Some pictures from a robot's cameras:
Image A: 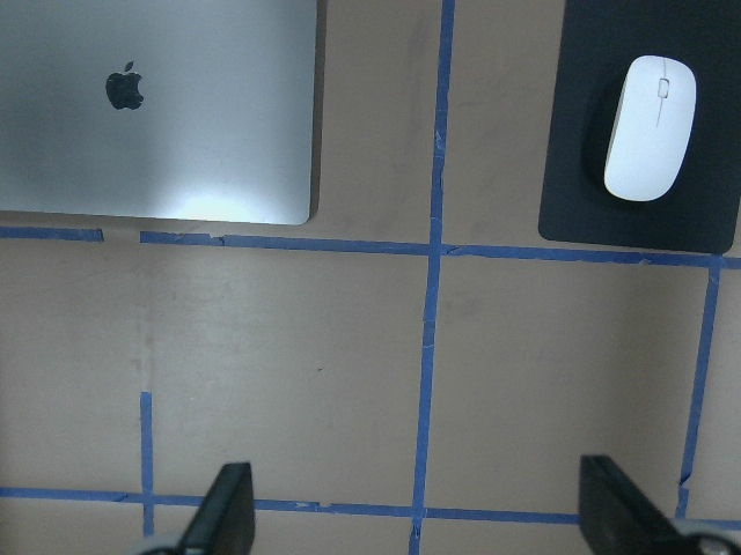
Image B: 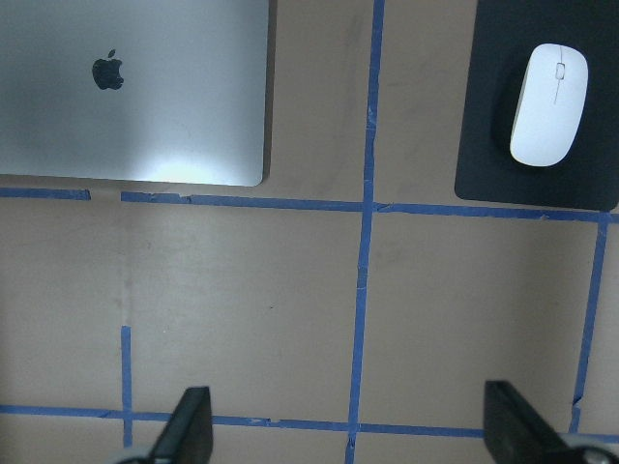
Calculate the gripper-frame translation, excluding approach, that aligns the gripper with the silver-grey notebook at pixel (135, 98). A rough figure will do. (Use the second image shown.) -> 18 centimetres to the left, 16 centimetres up
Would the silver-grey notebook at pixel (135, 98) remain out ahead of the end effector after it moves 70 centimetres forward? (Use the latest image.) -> no
